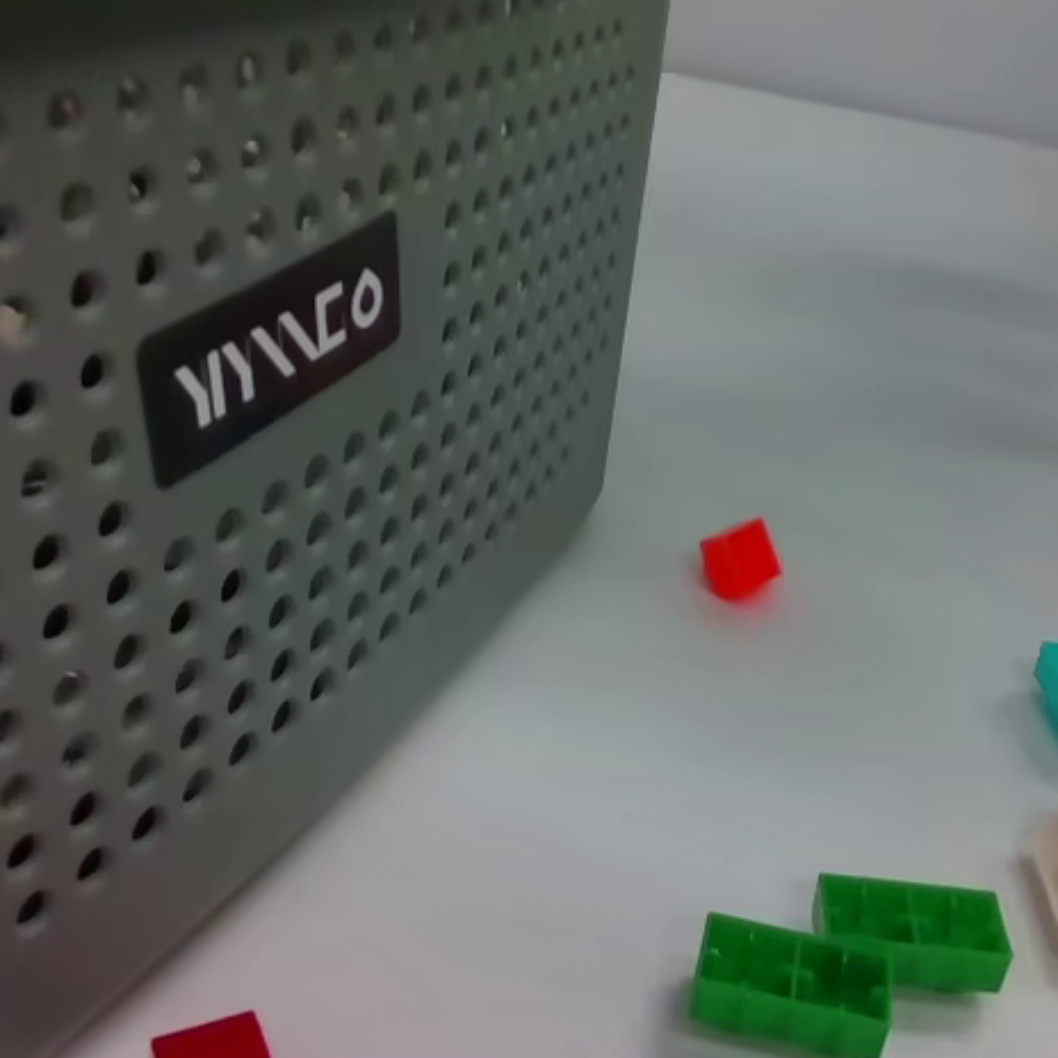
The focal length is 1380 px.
gripper opening for the green block located at x=783, y=986 (cm): 2
depth of the green block located at x=783, y=986 (cm): 23
longest side of the green block located at x=783, y=986 (cm): 3
